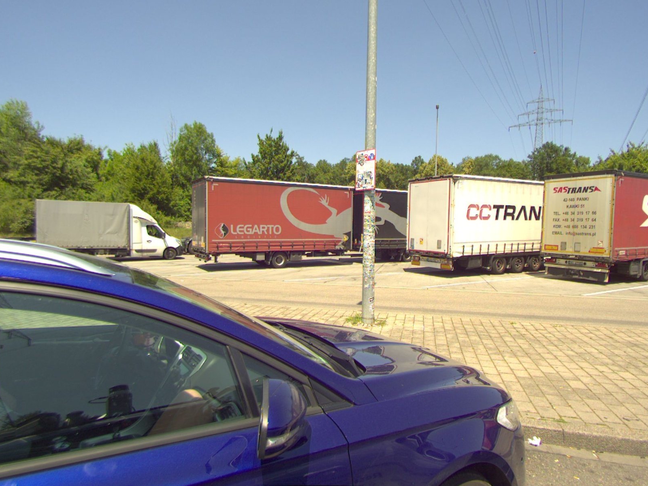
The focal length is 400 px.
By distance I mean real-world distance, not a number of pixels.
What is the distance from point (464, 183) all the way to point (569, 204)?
393cm

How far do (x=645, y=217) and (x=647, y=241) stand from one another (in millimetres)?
953

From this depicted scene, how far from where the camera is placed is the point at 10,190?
34.7m

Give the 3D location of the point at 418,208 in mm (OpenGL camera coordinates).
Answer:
(4064, 1422, -17380)

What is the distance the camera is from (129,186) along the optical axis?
1452 inches

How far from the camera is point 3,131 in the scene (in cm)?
3870

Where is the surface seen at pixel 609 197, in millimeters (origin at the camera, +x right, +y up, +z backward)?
(10063, 1565, -14307)

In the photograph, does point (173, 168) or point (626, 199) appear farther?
point (173, 168)

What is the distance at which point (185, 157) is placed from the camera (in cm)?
3999

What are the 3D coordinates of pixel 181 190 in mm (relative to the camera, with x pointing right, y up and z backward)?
(-14693, 5150, -40682)

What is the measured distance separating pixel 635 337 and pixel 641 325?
5.73 ft

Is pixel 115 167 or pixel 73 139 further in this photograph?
pixel 73 139

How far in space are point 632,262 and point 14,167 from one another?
171ft

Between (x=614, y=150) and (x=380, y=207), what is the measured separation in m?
31.6

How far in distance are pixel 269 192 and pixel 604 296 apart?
13.3 meters

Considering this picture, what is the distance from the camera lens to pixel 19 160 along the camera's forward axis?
35.6 m

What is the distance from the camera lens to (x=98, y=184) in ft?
131

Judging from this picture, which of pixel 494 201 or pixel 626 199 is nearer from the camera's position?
pixel 626 199

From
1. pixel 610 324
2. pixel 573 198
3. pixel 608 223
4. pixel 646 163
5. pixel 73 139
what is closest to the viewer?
pixel 610 324

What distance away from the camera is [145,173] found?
3685 centimetres

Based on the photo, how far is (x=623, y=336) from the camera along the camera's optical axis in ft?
19.1

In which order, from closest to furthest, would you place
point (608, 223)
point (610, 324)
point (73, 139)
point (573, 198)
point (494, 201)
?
point (610, 324)
point (608, 223)
point (573, 198)
point (494, 201)
point (73, 139)

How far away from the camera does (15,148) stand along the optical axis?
42.0 metres
